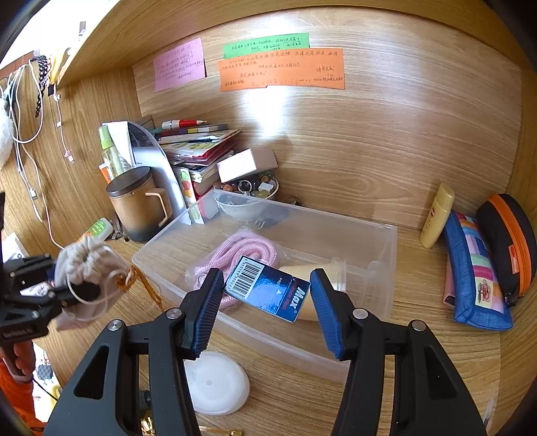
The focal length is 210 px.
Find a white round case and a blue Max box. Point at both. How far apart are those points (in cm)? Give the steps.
White round case: at (214, 382), depth ~ 13.6 cm
Blue Max box: at (269, 291), depth ~ 11.6 cm
Offset in the image plane ~ 10.7 cm
Depth offset = 13.6 - 11.6 = 2.0 cm
Straight-line distance = sqrt(offset in the image plane**2 + depth offset**2) = sqrt(10.7**2 + 2.0**2) = 10.9 cm
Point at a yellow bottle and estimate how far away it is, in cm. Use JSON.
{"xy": [436, 215], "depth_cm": 22.7}
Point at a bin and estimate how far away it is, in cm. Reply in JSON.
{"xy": [335, 218], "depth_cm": 22.8}
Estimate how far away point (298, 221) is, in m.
0.26
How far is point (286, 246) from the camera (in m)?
0.30
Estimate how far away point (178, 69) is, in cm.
30.3
